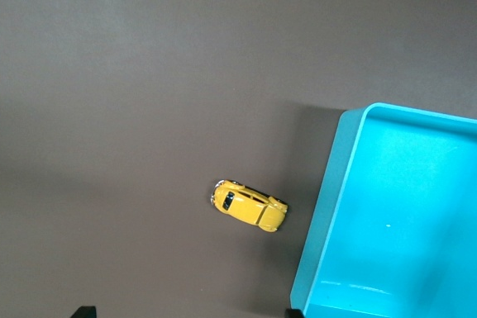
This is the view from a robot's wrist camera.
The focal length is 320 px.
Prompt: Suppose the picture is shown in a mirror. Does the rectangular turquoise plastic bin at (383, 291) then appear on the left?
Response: yes

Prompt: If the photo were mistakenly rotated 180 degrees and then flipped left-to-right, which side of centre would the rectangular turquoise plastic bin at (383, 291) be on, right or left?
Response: right

